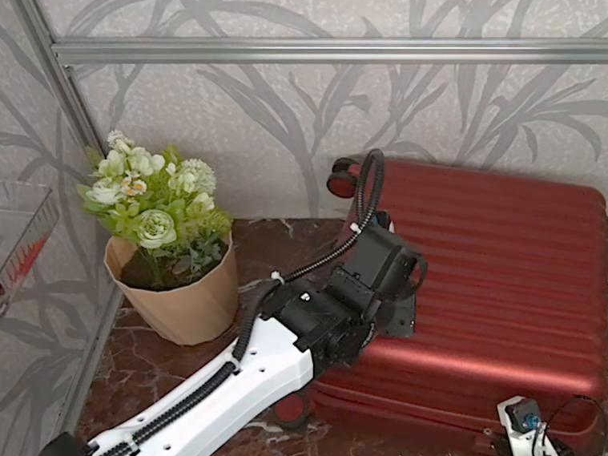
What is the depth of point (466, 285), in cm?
81.6
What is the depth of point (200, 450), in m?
0.468
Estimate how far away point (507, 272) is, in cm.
84.0
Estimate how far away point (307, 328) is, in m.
0.522
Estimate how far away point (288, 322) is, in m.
0.525
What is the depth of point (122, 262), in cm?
99.1
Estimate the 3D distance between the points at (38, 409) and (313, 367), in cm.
68.0
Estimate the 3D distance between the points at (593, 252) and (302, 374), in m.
0.529
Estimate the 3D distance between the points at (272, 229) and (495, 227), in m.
0.512
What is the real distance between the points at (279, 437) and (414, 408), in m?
0.255
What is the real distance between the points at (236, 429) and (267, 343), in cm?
7.6
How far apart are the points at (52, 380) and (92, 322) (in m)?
0.151
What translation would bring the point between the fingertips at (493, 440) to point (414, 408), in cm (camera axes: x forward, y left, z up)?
2.2, 10.4, 3.7
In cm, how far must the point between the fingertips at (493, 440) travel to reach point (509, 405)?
12.0
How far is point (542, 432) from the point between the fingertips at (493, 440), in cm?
14.2
